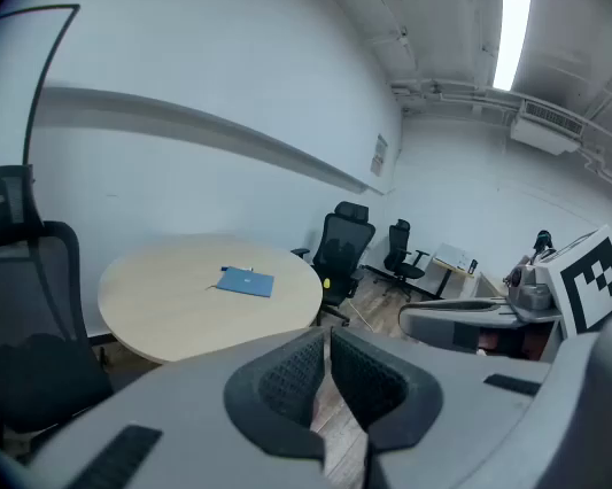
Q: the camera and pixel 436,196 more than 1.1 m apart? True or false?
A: True.
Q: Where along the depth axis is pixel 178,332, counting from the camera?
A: 0.42 m.
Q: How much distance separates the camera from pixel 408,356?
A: 0.06 m.
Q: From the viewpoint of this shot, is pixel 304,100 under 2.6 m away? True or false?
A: True.
